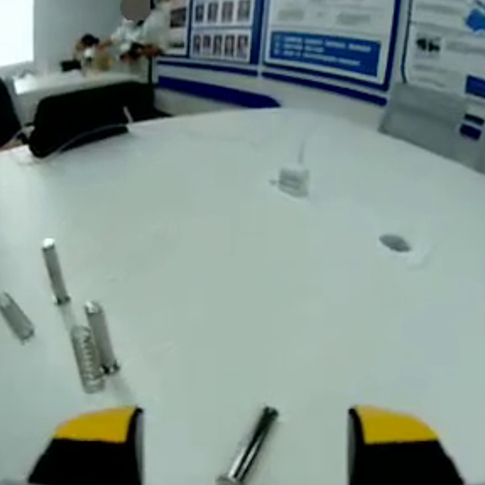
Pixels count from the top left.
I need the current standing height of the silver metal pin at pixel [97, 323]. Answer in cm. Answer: ~6 cm
